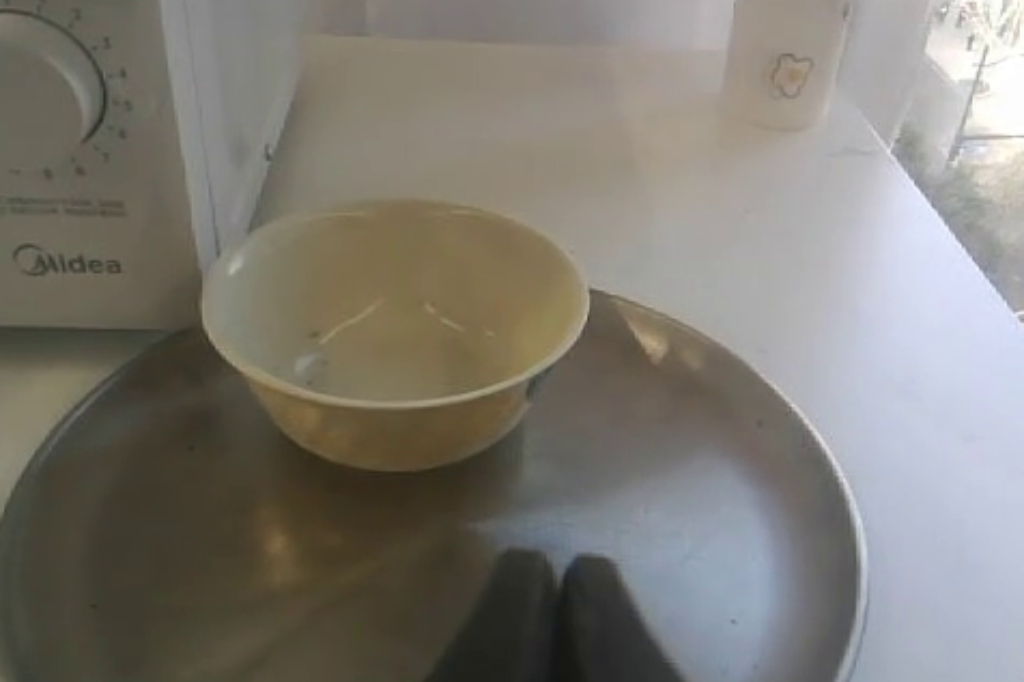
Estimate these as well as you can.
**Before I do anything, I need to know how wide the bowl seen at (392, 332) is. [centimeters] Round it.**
12 centimeters

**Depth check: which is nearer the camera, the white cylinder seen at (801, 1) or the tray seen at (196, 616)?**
The tray

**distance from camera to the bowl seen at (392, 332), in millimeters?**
421 millimeters

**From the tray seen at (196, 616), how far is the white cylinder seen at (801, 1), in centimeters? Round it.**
47 centimeters

